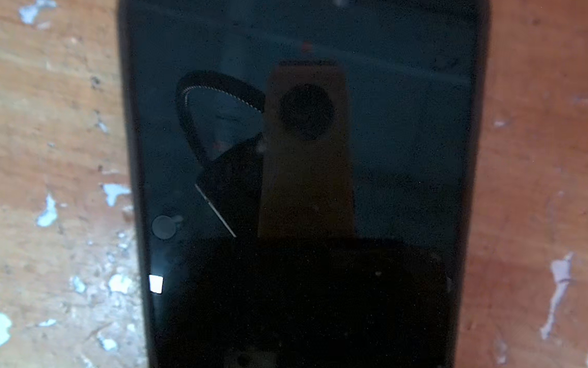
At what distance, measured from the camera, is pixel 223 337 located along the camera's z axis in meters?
0.087

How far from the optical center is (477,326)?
91mm

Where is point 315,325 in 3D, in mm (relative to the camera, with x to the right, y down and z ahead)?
(5, 33, 85)

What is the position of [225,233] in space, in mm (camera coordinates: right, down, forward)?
(-17, 11, 85)

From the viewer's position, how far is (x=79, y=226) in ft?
0.296

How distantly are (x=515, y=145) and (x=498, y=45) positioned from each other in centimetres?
2.2

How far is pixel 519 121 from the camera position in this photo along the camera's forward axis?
8.3cm

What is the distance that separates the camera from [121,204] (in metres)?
0.089

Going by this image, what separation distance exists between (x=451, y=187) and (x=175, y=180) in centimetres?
6.6

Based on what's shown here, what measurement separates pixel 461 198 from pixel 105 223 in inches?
3.49

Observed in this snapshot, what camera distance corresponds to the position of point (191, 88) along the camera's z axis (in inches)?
3.20

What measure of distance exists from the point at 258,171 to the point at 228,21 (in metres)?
0.032

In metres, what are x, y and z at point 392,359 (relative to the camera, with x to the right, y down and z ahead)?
(0.025, 0.041, 0.085)

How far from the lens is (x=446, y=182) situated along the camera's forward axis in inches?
3.22

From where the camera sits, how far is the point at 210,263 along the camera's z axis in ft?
0.281

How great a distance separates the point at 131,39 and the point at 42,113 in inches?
1.12

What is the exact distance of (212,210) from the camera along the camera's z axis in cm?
8.4
